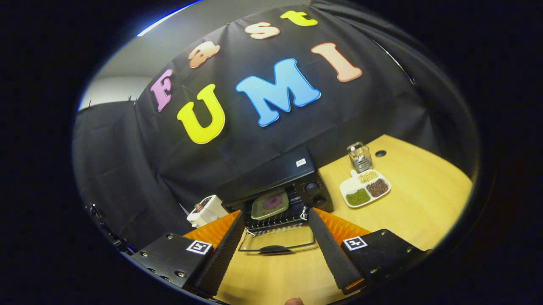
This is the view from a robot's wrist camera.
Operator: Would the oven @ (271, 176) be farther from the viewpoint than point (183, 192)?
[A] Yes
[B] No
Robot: [B] No
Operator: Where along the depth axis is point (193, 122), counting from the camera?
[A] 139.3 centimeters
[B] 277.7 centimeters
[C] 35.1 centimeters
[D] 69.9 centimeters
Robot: [D] 69.9 centimeters
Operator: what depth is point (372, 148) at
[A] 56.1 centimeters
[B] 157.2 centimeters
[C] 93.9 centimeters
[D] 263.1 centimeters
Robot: [A] 56.1 centimeters
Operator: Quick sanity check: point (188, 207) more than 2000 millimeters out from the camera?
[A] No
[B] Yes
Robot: [A] No
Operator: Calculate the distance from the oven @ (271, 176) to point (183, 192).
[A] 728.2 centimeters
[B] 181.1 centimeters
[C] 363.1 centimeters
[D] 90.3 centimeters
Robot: [D] 90.3 centimeters
